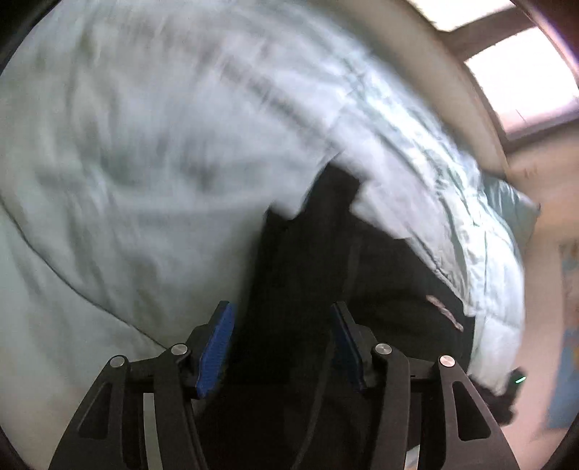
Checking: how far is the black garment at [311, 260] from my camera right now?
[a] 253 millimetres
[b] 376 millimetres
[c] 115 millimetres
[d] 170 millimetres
[d]
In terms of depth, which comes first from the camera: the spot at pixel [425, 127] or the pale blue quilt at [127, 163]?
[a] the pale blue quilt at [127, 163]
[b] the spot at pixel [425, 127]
[a]
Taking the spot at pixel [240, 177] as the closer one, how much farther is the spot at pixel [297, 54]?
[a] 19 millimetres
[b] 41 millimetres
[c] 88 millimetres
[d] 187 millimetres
[c]
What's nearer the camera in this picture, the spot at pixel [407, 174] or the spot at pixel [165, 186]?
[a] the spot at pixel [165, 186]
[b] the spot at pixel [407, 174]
[a]
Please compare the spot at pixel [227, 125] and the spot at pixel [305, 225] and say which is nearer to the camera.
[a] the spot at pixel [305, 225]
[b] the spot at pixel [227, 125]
[a]
